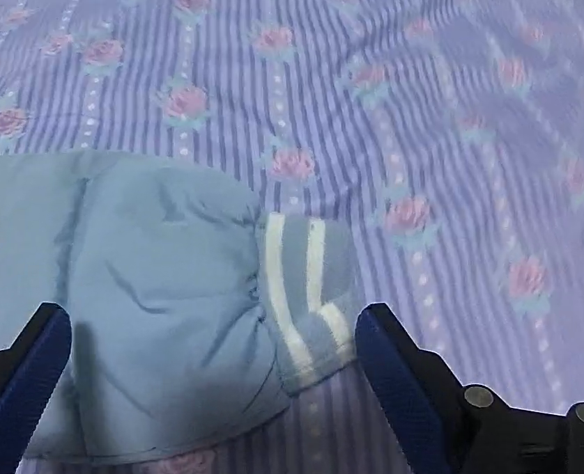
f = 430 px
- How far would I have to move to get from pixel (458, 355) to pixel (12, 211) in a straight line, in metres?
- About 0.189 m.
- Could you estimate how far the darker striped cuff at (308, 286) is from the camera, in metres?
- That's 0.151 m.
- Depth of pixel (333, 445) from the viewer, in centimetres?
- 14.7 cm.
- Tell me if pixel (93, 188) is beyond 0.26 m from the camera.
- No
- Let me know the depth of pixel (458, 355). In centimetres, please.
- About 16.1 cm.
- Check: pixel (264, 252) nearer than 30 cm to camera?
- Yes
